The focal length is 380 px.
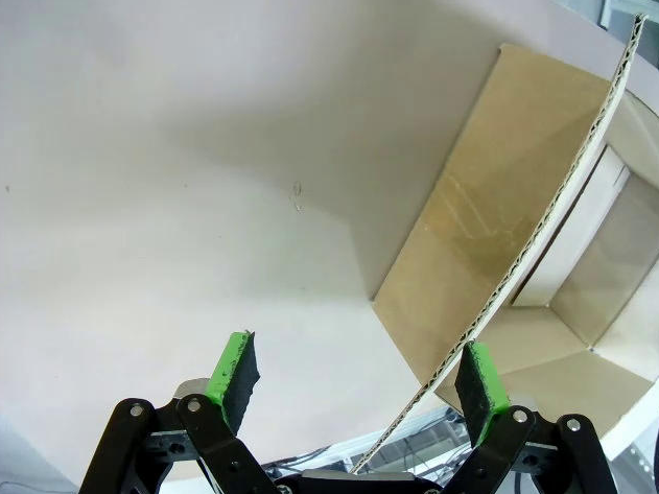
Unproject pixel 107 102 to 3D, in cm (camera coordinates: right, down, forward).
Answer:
(-11.9, -7.7, 16.8)

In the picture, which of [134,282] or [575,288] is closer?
[134,282]

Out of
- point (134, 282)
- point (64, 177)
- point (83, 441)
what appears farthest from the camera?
point (83, 441)

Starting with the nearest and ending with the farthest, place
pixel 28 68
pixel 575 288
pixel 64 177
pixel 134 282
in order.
1. pixel 28 68
2. pixel 64 177
3. pixel 134 282
4. pixel 575 288

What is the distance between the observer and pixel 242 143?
0.699 ft

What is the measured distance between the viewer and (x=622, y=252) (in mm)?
382

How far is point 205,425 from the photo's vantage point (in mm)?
89

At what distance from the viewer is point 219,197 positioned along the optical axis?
0.23 m

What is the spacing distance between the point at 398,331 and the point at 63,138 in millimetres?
274

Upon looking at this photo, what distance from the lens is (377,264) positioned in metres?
0.31

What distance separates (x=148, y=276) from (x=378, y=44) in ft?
0.69

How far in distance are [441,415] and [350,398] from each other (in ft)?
2.32

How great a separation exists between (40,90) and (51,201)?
6.7cm

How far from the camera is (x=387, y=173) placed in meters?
0.26

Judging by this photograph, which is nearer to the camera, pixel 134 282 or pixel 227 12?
pixel 227 12

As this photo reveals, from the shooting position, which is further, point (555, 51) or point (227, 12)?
point (555, 51)

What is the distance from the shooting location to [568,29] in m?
0.24

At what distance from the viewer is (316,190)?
251mm

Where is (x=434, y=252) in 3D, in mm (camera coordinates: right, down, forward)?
(78, 4, 274)

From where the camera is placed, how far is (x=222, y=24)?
0.17 m

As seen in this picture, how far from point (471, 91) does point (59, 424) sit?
47.7 cm

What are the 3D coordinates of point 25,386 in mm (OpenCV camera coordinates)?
(-272, 124, 242)

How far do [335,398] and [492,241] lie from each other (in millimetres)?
280
